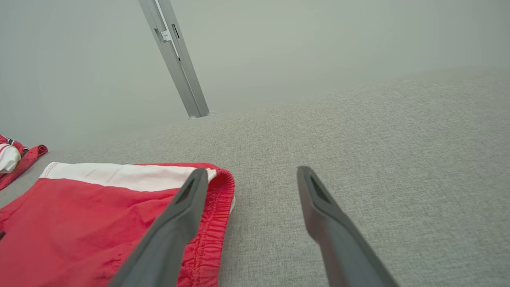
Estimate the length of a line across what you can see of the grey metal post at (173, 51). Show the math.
Real size ≈ 7.2 cm
Edges: (163, 56), (186, 47)
Size in the image = √((186 − 163)² + (56 − 47)²) = 25 px
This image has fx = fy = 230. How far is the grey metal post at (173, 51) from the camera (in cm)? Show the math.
Depth = focal length × real size ÷ size in the image = 230 × 7.2 ÷ 25 = 66.2 cm
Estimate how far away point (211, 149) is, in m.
0.300
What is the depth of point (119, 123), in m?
0.771
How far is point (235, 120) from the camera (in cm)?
36.5
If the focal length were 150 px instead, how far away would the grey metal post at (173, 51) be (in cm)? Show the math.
Depth = focal length × real size ÷ size in the image = 150 × 7.2 ÷ 25 = 43.2 cm
